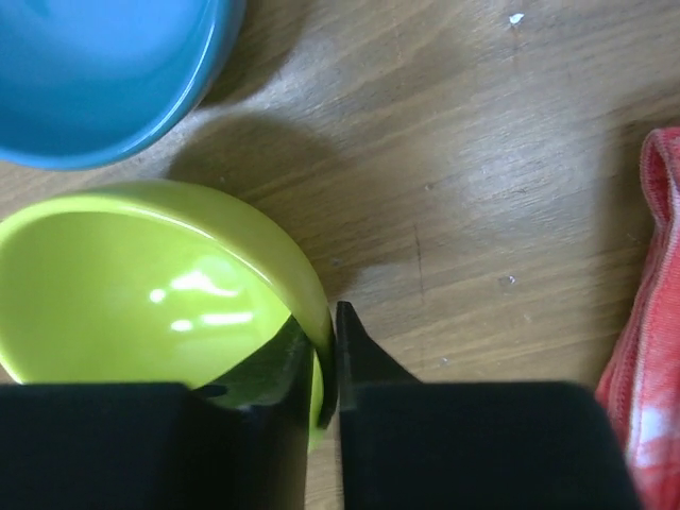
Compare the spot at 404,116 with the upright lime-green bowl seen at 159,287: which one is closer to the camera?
the spot at 404,116
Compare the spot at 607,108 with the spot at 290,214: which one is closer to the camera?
the spot at 607,108
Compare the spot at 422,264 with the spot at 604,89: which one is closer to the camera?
the spot at 604,89
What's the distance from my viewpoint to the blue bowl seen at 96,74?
134 mm
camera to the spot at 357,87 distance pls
133 mm
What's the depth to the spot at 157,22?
128 mm
